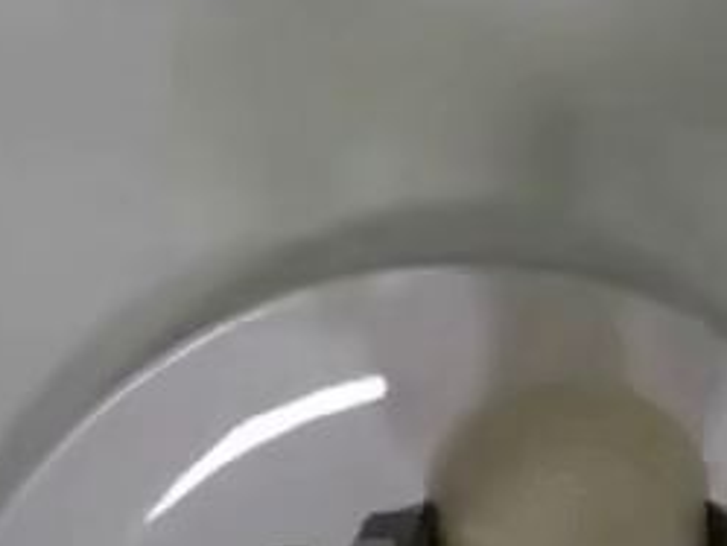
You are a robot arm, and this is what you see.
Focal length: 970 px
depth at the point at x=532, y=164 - 0.319 metres
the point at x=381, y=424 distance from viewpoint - 0.298 metres
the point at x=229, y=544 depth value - 0.296 metres
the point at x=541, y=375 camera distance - 0.293 metres
